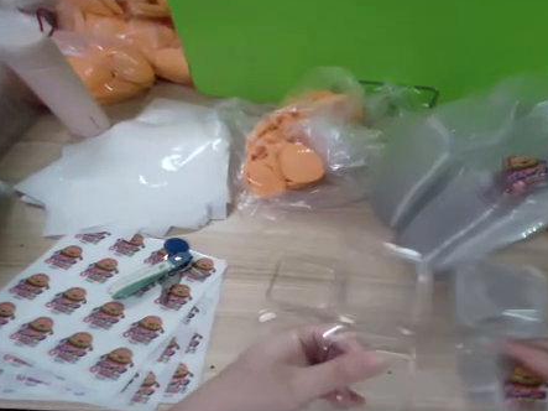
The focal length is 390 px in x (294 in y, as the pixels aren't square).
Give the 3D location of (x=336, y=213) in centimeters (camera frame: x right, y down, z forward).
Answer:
(7.9, 1.3, 47.8)

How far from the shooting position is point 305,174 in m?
0.47

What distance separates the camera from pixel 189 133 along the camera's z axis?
0.58 meters

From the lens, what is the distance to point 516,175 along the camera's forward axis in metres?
0.29

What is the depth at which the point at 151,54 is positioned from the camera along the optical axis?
2.066 ft

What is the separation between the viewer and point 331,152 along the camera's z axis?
0.45 m

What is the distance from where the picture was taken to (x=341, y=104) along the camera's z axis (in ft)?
1.49

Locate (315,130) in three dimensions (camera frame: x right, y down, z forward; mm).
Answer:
(48, -107, 447)

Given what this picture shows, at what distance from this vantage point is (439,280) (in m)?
0.39

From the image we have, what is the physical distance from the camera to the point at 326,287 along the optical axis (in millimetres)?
416

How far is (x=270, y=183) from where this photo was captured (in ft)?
1.62
